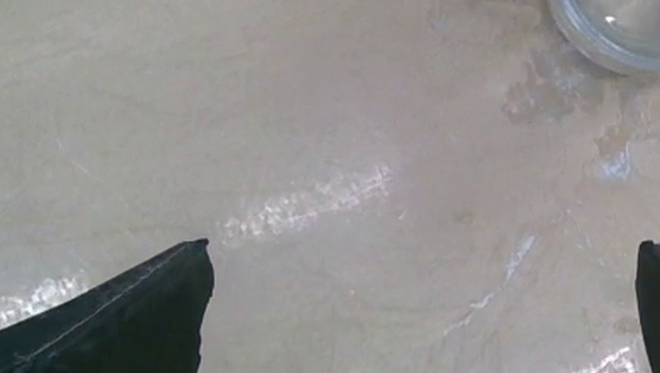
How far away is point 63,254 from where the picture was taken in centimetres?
31.2

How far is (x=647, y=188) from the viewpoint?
0.351 meters

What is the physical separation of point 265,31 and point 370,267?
0.389ft

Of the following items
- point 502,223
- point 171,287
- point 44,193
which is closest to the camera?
point 171,287

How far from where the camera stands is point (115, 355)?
11.4cm

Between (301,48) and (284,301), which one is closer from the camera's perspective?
(284,301)

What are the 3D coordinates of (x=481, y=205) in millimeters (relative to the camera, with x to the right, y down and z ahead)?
(72, 9, 338)

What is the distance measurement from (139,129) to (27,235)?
5.9cm

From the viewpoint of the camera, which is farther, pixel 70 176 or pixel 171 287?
pixel 70 176

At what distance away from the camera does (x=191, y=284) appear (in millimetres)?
143

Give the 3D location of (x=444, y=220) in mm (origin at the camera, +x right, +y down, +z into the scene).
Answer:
(54, 16, 335)

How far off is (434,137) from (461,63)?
0.041 m

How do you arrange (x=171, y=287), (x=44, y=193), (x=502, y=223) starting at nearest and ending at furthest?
(x=171, y=287), (x=44, y=193), (x=502, y=223)

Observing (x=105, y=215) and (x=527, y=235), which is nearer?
(x=105, y=215)

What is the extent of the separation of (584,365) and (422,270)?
3.50 inches

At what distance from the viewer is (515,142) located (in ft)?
1.137

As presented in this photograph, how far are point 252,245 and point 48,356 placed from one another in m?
0.225

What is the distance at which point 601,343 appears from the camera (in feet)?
1.090

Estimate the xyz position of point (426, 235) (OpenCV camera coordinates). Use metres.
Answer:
(0.045, 0.022, 0.332)

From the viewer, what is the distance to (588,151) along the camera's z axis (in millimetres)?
351

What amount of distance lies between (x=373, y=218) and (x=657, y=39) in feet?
0.527

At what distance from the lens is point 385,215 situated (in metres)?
0.331

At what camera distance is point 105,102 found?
1.070 feet
